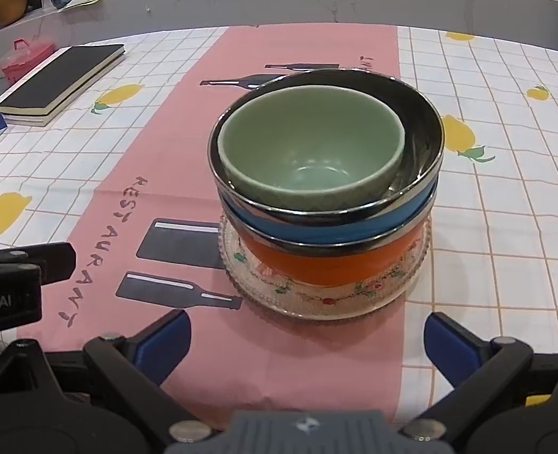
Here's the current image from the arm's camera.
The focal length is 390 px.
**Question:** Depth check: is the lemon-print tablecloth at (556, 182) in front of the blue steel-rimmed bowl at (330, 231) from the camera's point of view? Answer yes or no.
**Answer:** no

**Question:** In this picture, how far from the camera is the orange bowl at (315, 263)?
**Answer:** 19.3 cm

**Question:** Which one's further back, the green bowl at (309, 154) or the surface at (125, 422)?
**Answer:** the green bowl at (309, 154)

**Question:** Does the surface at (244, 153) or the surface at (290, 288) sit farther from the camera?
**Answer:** the surface at (290, 288)

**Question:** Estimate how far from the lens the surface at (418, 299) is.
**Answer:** 25.8 cm

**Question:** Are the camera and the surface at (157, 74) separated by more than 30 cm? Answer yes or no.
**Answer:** yes

